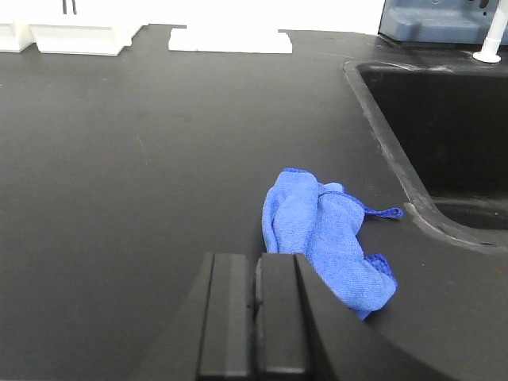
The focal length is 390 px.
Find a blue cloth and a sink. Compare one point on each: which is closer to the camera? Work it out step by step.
Blue cloth: at (325, 238), depth: about 26.6 cm
Sink: at (444, 126), depth: about 73.2 cm
Comparison: 26.6 < 73.2
Closer: blue cloth
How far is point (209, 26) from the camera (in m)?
0.704
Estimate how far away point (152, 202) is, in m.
0.360
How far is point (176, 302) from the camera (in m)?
0.273
